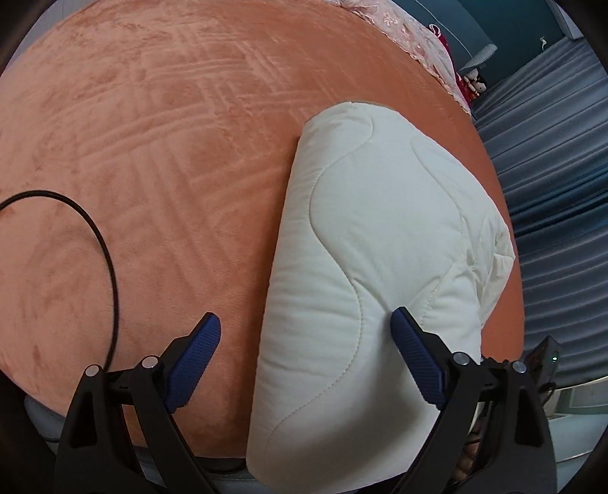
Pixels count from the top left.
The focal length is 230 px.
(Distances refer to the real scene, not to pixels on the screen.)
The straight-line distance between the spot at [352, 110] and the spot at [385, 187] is 86 mm.
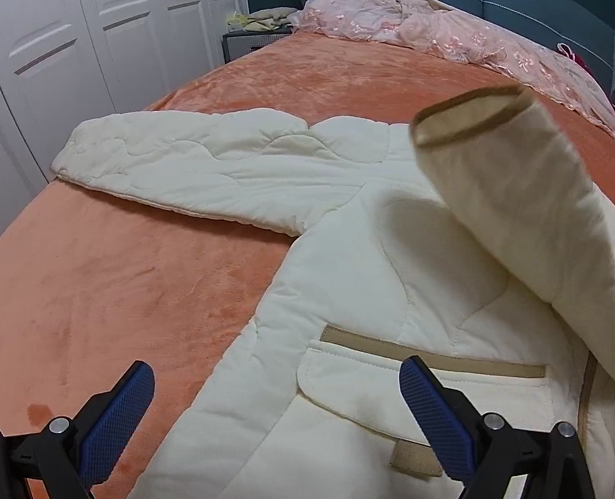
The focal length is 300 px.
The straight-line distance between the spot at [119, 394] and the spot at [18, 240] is 329 mm.
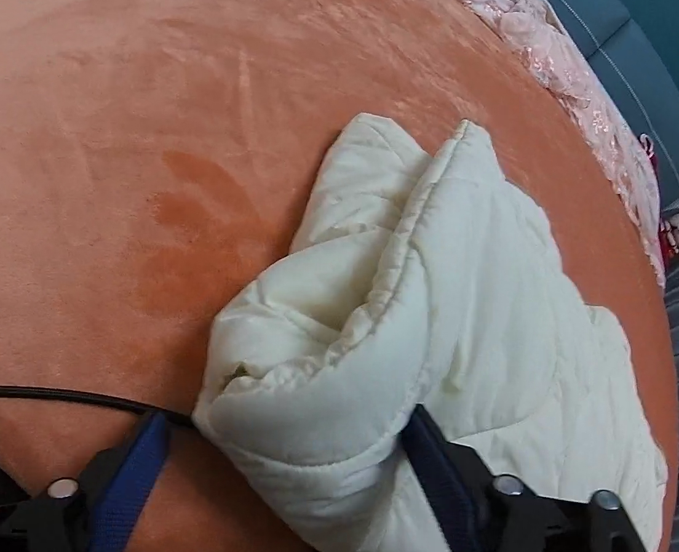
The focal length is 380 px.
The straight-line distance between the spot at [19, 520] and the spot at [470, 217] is 185 mm.
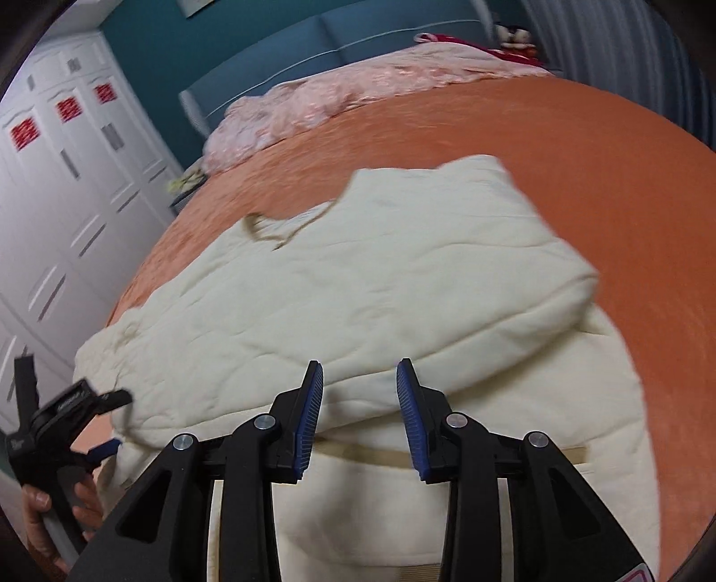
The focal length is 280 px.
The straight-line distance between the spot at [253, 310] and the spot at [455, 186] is 194 mm.
